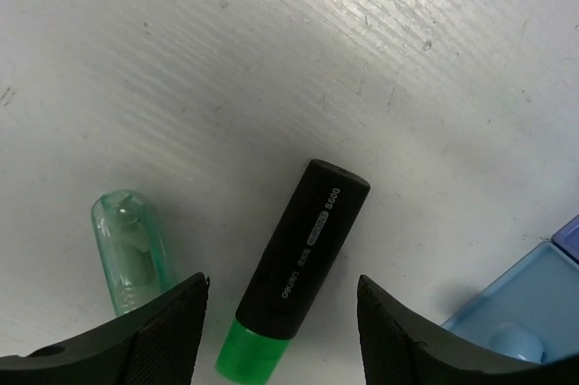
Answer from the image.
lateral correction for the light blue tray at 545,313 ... right
